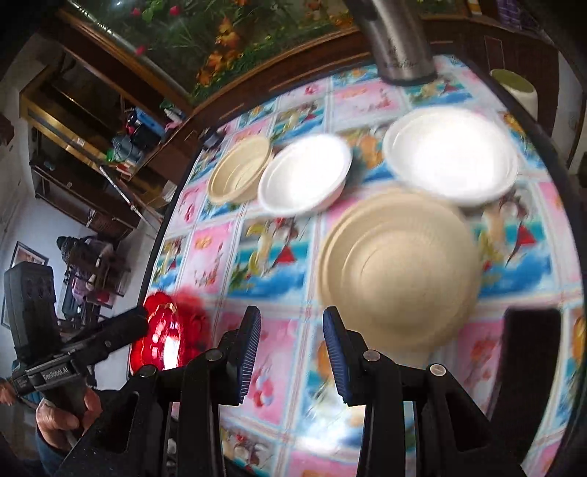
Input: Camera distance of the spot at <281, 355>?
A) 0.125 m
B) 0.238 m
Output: B
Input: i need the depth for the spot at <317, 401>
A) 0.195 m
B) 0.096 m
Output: A
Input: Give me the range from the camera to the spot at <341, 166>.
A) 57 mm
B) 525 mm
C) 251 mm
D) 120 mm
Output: C
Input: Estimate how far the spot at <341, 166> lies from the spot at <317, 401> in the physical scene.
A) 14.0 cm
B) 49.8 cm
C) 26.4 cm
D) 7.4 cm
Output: C
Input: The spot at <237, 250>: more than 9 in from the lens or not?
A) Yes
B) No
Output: A
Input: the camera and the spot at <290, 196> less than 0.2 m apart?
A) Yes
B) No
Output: B
